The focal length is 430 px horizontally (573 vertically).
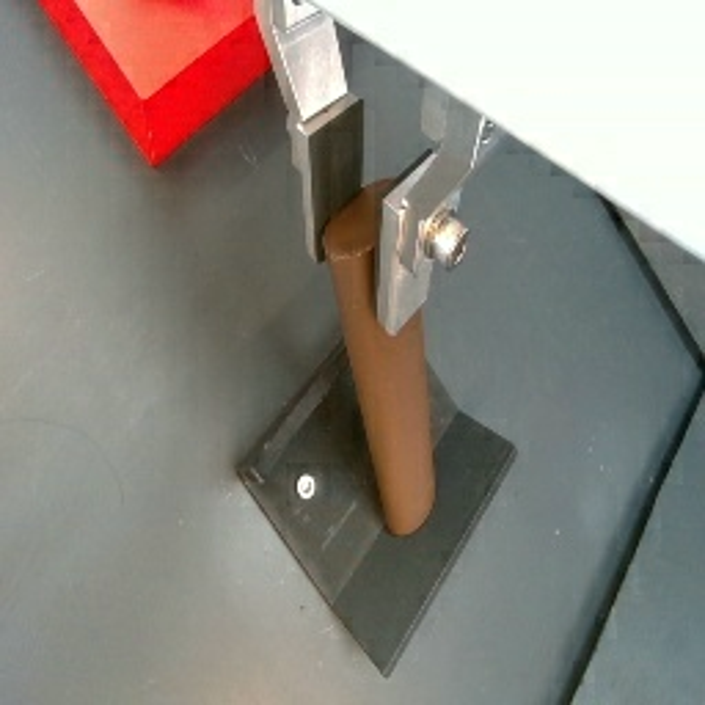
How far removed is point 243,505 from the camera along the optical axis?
23.3 centimetres

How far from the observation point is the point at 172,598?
0.705 feet

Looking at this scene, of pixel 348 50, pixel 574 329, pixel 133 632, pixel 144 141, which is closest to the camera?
pixel 133 632

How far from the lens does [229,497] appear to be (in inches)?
9.10

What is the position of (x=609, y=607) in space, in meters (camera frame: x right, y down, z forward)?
(0.184, 0.133, 0.295)

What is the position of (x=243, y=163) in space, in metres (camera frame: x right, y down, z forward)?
(-0.062, -0.086, 0.261)

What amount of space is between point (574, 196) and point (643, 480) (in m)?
0.176

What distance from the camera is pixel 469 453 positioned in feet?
0.846

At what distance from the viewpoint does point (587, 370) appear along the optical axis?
12.86 inches

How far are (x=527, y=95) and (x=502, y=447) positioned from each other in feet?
0.702

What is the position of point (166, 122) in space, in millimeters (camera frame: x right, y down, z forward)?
(-93, -90, 224)

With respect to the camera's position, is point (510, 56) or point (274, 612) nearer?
point (510, 56)

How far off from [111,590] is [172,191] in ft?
0.530

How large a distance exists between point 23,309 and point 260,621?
16.9 centimetres

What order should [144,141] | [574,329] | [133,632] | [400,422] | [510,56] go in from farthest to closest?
[574,329], [144,141], [133,632], [400,422], [510,56]

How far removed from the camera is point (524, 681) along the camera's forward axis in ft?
0.891

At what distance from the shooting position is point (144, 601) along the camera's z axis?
0.211 meters

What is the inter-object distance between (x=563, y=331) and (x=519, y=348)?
4.4 cm

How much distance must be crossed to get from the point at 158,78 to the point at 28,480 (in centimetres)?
15.6

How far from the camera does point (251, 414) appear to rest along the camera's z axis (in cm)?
24.1

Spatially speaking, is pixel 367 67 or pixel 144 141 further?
pixel 367 67

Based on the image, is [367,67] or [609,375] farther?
[609,375]

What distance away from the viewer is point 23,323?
21.2cm
